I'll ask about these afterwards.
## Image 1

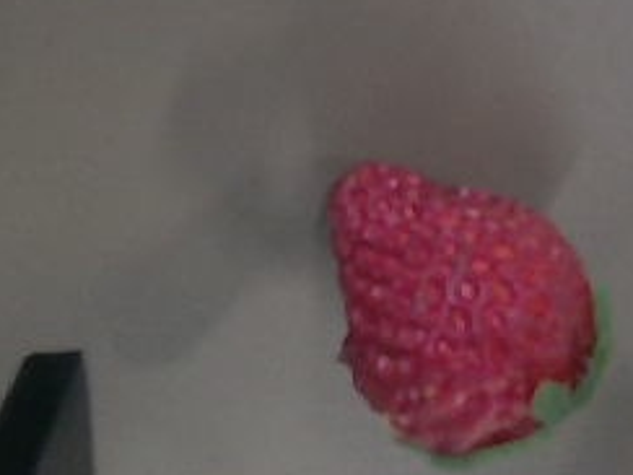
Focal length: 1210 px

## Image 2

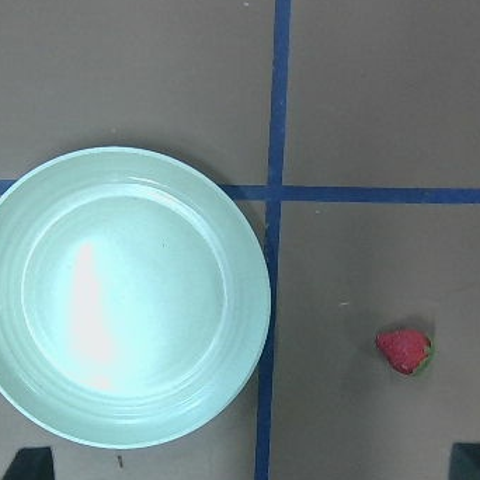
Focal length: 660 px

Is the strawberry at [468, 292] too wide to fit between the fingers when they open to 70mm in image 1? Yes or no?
No
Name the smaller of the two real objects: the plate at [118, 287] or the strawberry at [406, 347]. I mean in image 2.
strawberry
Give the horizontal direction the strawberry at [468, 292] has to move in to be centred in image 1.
left
